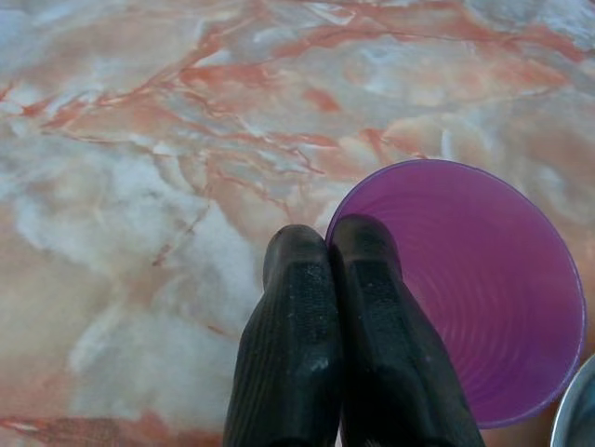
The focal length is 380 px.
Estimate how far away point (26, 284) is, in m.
0.169
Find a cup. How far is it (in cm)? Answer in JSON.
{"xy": [482, 297], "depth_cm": 13.0}
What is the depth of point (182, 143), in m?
0.227
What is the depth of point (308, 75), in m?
0.281
